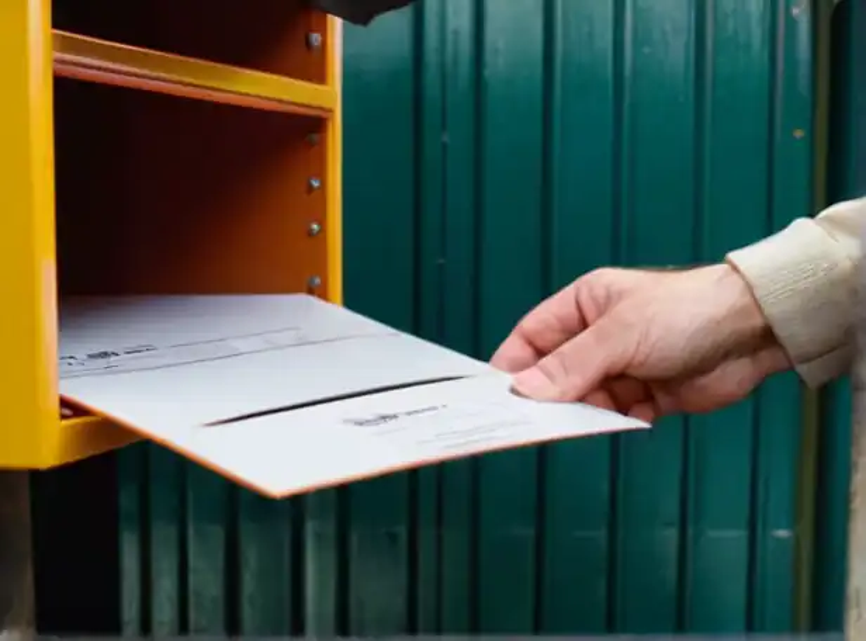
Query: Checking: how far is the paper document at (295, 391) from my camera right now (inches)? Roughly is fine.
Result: It's roughly 32 inches from the lens.
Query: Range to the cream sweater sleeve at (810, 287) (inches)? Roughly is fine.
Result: I'd say 34 inches.
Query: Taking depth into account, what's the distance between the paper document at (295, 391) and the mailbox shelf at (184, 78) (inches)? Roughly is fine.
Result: Around 7 inches.
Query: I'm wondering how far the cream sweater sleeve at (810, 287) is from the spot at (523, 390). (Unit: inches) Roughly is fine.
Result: approx 7 inches
